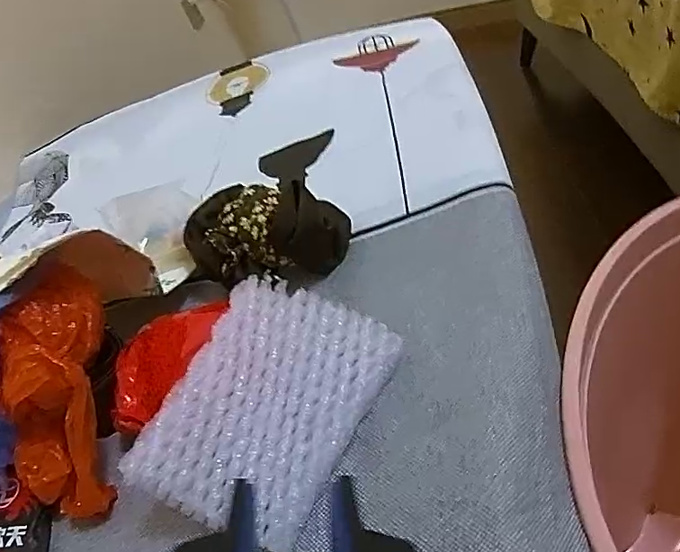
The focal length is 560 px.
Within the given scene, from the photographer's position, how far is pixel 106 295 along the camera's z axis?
0.25m

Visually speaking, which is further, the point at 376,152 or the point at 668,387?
the point at 376,152

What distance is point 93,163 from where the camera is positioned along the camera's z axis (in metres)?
0.52

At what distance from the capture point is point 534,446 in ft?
0.52

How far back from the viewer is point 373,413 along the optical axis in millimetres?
189

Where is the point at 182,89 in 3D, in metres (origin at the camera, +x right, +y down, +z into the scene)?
(-0.157, -0.197, 0.534)

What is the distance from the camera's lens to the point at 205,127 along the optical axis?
1.579ft

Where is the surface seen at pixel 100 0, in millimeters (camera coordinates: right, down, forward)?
(-401, -506, 828)

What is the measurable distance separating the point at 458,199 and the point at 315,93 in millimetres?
218

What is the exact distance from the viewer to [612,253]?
0.21m

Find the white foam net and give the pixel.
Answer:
(262, 404)

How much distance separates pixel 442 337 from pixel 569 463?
2.72 inches

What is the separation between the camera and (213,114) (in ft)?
1.61

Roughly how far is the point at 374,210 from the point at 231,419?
0.488 feet

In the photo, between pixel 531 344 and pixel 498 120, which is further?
pixel 498 120

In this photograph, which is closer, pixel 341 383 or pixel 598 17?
pixel 341 383

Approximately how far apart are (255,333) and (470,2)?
1.53 meters

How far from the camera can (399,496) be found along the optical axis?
160 mm
